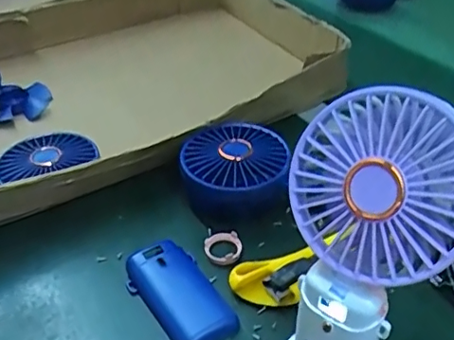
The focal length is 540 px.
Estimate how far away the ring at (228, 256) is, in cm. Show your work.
Edges: (203, 248), (242, 248)
True size ≈ 3.0 cm
Size in pixels = 242 - 203 = 39 px
Distance = focal length * true size / size in pixels = 540 * 3.0 / 39 = 41.5 cm
